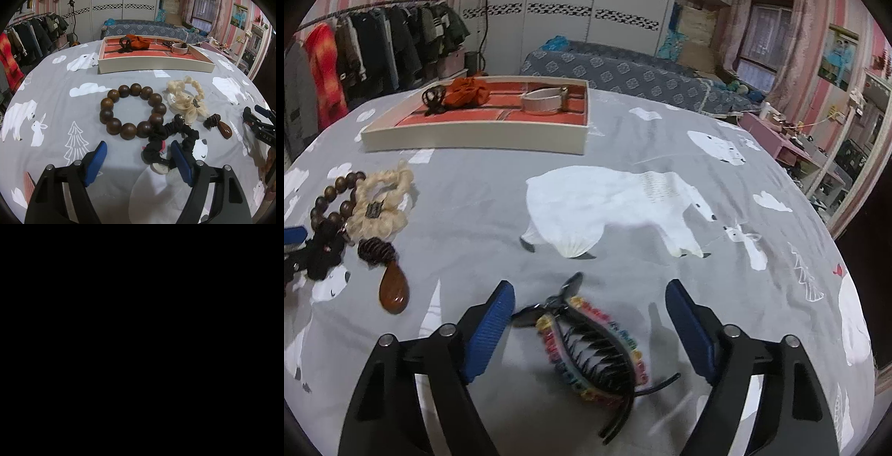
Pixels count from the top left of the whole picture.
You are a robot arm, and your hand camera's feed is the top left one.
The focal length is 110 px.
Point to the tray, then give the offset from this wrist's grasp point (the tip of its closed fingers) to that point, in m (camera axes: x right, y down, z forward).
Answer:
[155,64], offset (0.039, -0.144, 0.090)

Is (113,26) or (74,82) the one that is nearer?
(74,82)

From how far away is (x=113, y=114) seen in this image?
138 millimetres

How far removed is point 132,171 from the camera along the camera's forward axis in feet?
0.341

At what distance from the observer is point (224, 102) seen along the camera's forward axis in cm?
18.3

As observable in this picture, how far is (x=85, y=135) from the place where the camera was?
126mm

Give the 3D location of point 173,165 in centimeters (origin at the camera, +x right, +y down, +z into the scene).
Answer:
(3.9, 5.7, 10.2)

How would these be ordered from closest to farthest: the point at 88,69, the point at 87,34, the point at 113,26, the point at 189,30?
the point at 88,69 < the point at 113,26 < the point at 189,30 < the point at 87,34

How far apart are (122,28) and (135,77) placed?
1389mm

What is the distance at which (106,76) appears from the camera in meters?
0.205

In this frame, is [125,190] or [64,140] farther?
[64,140]

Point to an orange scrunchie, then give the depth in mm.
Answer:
[139, 42], 284 mm

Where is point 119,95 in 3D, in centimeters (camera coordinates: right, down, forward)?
(-3.0, -2.9, 17.0)

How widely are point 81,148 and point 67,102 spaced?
3.75 inches

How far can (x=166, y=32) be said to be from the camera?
122.7cm

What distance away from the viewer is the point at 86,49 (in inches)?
12.18

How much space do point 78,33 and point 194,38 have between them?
315.6 cm

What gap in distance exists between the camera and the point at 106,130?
133 millimetres

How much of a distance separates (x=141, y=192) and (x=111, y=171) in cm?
3.9
